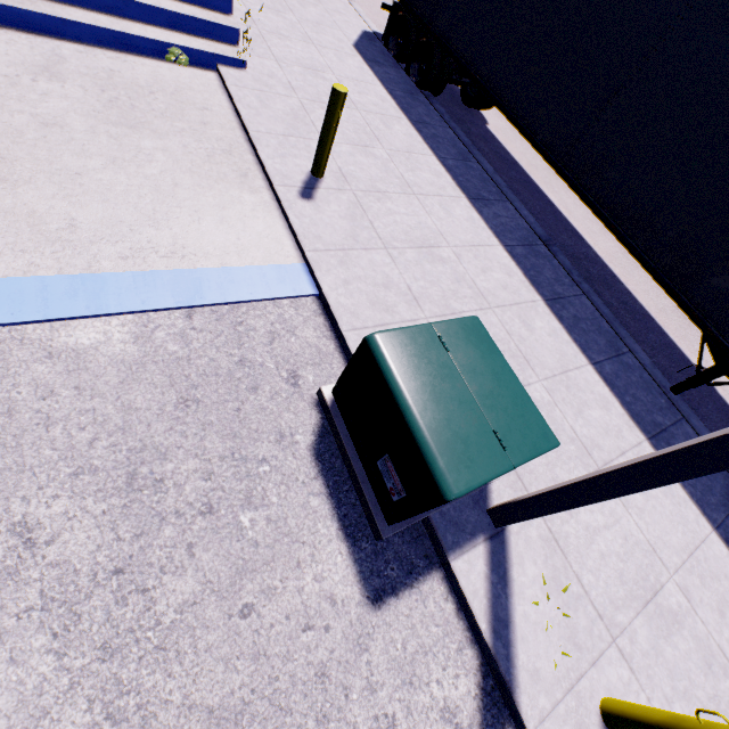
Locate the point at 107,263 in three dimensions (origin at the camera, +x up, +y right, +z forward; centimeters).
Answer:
(100, -255, 362)

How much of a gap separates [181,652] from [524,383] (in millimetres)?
4389

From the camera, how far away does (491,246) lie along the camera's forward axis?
631 cm

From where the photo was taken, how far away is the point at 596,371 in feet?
18.0

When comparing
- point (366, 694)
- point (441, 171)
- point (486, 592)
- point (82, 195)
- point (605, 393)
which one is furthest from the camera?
point (441, 171)

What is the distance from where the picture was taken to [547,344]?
17.7ft

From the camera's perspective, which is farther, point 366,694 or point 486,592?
point 486,592

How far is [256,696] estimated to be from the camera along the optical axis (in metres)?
2.42

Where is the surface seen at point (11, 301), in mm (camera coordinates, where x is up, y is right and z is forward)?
(541, -3015, 3117)

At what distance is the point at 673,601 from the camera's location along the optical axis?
12.6 feet

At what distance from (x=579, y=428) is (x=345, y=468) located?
10.5 ft

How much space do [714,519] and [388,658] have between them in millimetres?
4765

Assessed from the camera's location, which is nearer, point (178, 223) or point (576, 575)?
point (576, 575)

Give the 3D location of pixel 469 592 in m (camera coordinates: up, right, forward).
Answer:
(-1.96, 0.90, 3.12)

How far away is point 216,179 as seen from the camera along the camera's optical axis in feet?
15.9

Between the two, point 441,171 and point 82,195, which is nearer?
point 82,195

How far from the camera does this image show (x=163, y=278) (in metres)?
3.77

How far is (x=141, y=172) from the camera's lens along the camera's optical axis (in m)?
4.42

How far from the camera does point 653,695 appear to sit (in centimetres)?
324

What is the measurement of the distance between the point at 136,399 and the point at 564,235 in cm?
892

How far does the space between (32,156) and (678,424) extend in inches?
359

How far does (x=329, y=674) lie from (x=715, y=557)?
4.81 m

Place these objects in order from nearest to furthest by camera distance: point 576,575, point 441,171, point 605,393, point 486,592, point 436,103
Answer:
1. point 486,592
2. point 576,575
3. point 605,393
4. point 441,171
5. point 436,103
